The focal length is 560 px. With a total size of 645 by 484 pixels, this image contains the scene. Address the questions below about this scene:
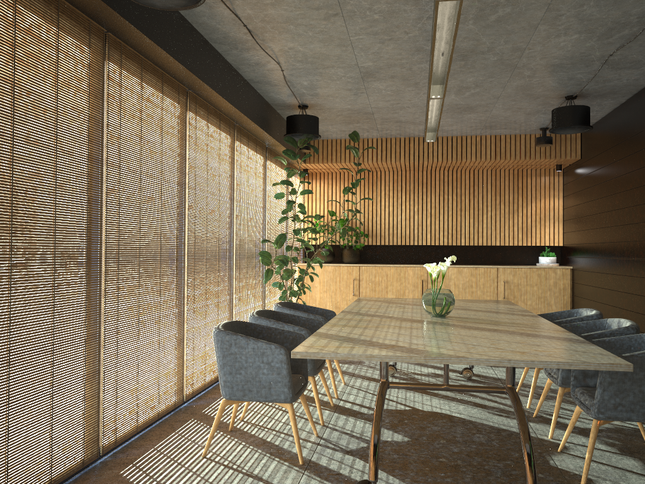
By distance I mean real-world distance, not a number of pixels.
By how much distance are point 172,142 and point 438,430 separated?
136 inches

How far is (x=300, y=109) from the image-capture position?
7.68 m

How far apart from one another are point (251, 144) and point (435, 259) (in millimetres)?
4894

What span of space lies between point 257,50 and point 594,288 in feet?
20.3

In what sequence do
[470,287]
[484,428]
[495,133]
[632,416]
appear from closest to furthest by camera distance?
[632,416], [484,428], [495,133], [470,287]

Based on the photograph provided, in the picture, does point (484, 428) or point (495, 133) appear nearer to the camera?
point (484, 428)

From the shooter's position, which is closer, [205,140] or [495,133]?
[205,140]

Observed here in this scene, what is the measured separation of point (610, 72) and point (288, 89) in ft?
12.0

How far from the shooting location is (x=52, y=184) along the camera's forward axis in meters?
3.42

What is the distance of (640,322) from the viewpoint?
6764 millimetres

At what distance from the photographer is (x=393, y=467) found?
3.90 metres

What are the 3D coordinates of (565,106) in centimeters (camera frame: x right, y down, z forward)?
(301, -168, 693)

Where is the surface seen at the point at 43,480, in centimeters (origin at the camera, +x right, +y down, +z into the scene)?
(-168, 143, 336)

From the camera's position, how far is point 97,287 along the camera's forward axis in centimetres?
397

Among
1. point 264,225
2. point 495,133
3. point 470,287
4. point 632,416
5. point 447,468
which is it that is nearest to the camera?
point 632,416

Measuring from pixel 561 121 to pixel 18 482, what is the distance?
669 centimetres

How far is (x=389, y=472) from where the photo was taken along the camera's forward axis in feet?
12.5

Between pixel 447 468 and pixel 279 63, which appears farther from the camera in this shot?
pixel 279 63

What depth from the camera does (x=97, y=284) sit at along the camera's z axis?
3919mm

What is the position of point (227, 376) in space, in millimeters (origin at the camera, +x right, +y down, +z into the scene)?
(-693, 976, 4054)

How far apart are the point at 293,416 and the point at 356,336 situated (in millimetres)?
800

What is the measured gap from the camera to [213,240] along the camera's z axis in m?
6.15

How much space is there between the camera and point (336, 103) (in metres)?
7.50
